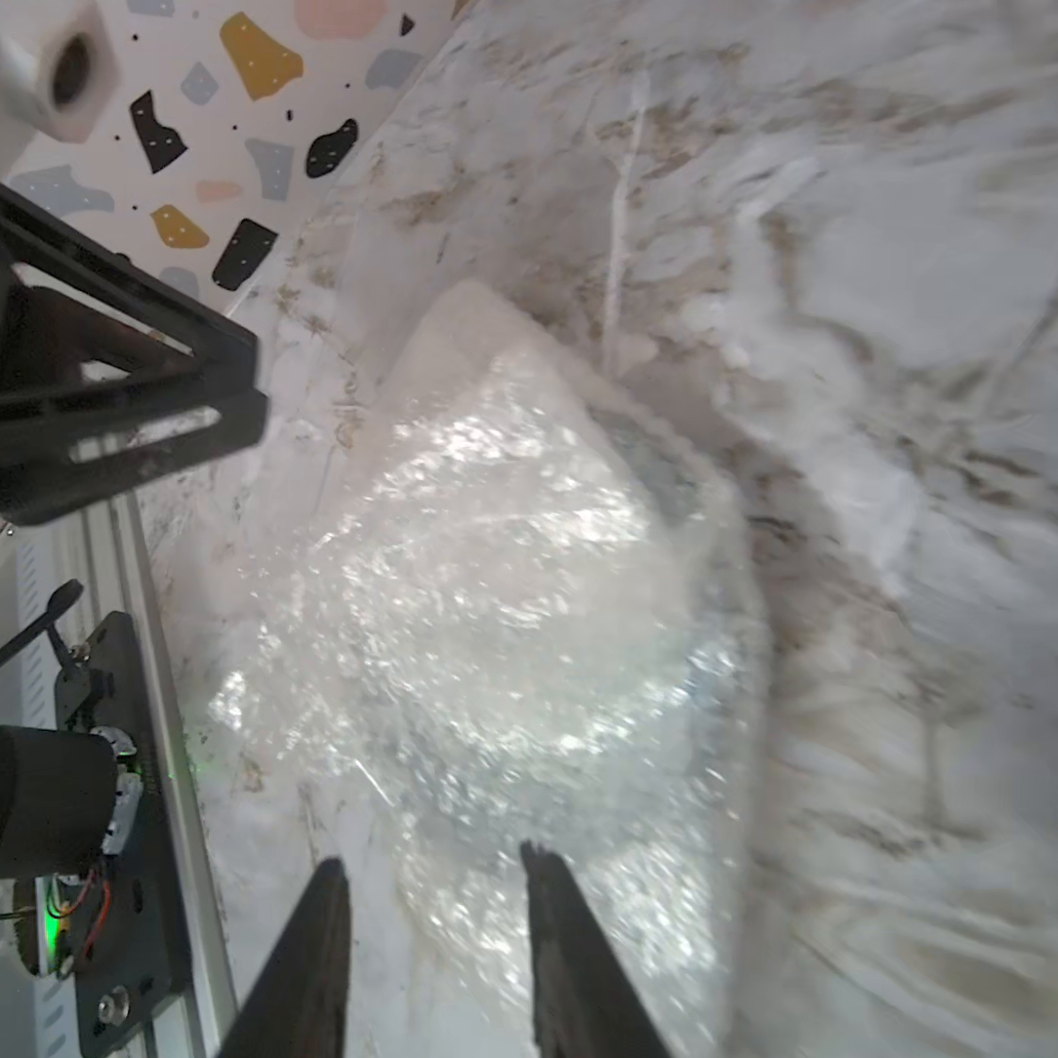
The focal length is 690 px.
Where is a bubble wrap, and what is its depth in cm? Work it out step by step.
Pixel: (512, 651)
Edges: (427, 936), (704, 461)
Size in pixels = √((704 − 427)² + (936 − 461)²) = 550 px
Real size ≈ 17.8 cm
Distance = focal length × real size / size in pixels = 690 × 17.8 / 550 = 22.3 cm
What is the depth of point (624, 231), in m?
0.29
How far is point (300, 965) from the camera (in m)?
0.07
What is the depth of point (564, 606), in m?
0.20
